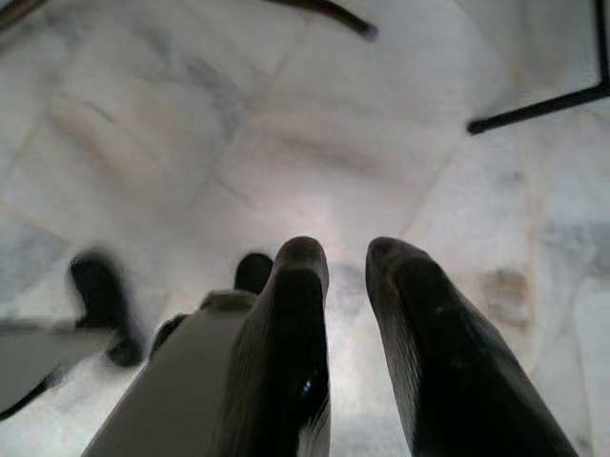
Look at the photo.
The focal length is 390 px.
**Tell me the distance from the viewpoint to point (366, 45). Roughly is fine. Say it as you would aloud.**
Six hundred sixty-five millimetres.

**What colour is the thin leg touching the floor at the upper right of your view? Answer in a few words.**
Black

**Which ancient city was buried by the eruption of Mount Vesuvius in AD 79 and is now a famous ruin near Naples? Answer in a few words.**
Pompeii

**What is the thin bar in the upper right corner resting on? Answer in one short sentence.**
The thin bar is resting on the marble floor.

**quick q: point (156, 216) under 500 millimetres from the cam? Yes or no?**
No.

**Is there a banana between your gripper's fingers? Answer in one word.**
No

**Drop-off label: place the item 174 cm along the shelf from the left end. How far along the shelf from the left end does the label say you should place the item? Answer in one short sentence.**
The label says to place it 174 cm from the left end.

**Estimate depth: the tiled floor near (286, 124). Roughly is fine. Say it as you would aloud.**
Six hundred fifty-six millimetres.

